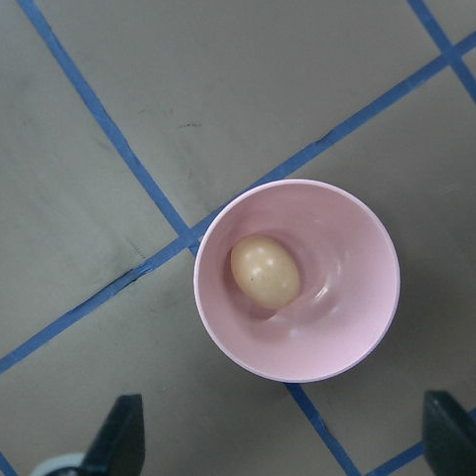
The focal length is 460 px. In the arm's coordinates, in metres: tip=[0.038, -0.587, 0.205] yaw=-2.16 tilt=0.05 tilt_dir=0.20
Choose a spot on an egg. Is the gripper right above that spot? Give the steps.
Egg: pixel (266, 273)
Where the gripper would land: (269, 303)
Offset right in the image ~ -0.002 m
Offset up in the image ~ 0.021 m
Image right, in the arm's axes = (cos(yaw), sin(yaw)) = (cos(-2.16), sin(-2.16)) = (-0.556, -0.831)
Image up, in the arm's axes = (-sin(yaw), cos(yaw)) = (0.831, -0.556)
Move = offset right * image right + offset up * image up = -0.002 * (-0.556, -0.831) + 0.021 * (0.831, -0.556) = (0.019, -0.010) m
New position = tip + move = (0.038, -0.587) + (0.019, -0.010) = (0.057, -0.597) m
Distance to move = sqrt(0.019**2 + (-0.010)**2) = 0.021 m
Lined up (within 0.02 m)? 0.021 >= 0.02, so no
